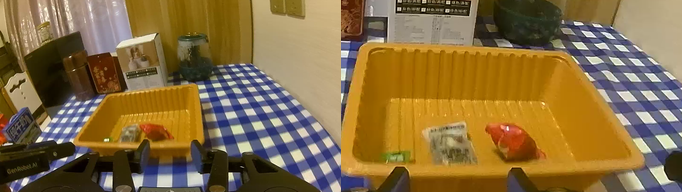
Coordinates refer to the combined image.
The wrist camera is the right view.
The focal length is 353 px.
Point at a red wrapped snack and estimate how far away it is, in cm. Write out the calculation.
Position in the image: (513, 142)
Edge pixels: (497, 150), (527, 132)
Size in pixels = √((527 - 497)² + (150 - 132)²) = 35 px
Real size ≈ 3.5 cm
Depth = focal length × real size / size in pixels = 353 × 3.5 / 35 = 35.3 cm
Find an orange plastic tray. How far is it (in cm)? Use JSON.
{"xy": [606, 121], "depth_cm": 35.3}
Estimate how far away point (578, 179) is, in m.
0.318
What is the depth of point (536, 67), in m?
0.457
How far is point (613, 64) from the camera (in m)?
0.616
